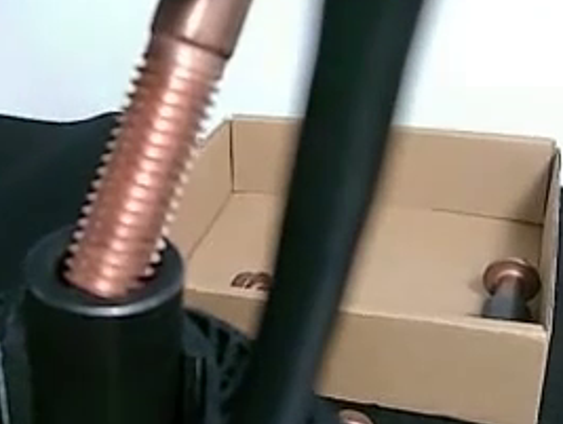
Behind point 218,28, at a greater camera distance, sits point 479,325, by 8.4 inches.
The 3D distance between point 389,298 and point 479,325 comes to 3.4 inches.
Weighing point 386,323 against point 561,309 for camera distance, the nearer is point 386,323.
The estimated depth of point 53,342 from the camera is 4.2 inches.
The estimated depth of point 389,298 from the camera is 15.8 inches.
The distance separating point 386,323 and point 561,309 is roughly 4.1 inches.
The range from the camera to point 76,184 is 19.7 inches.
